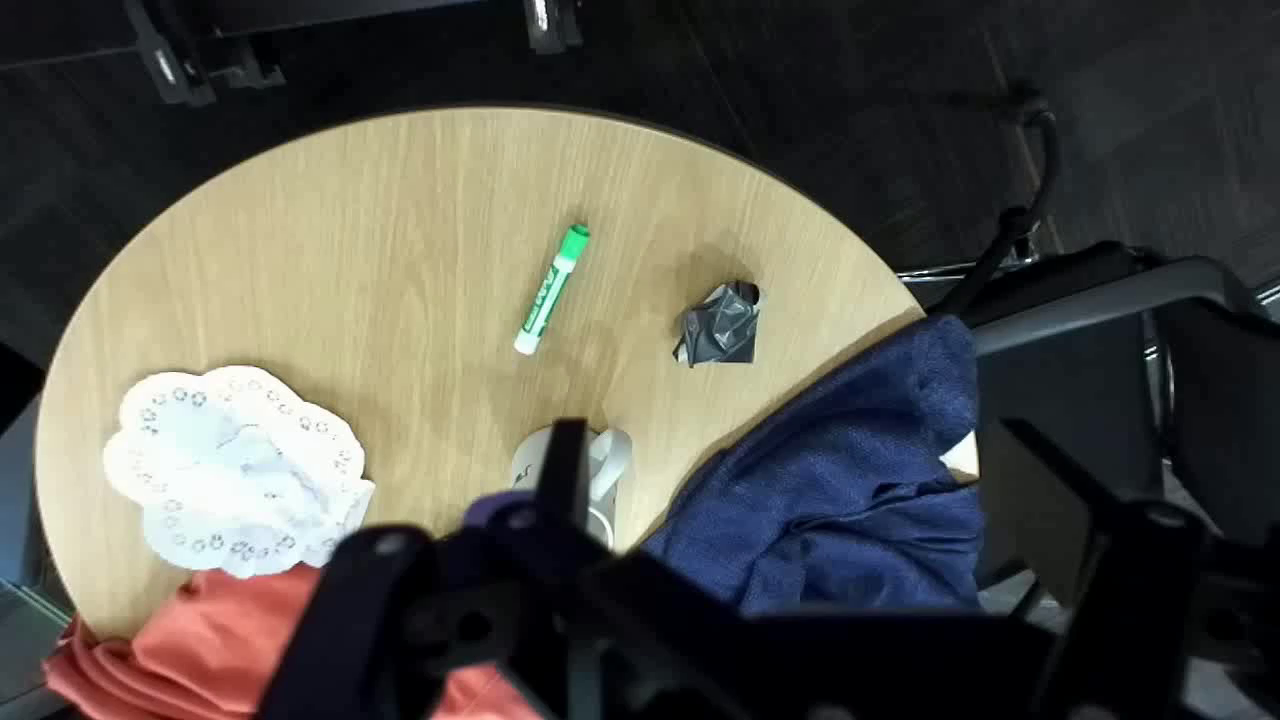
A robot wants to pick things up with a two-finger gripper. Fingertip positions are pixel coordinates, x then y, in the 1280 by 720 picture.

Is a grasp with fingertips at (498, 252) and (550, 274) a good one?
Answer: No

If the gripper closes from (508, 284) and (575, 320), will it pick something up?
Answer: Yes

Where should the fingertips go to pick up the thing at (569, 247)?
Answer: [[528, 277], [571, 295]]

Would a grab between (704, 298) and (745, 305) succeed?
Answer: No

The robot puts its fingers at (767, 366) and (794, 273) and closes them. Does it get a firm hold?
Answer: No

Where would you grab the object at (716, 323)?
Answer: [[672, 313], [759, 328]]

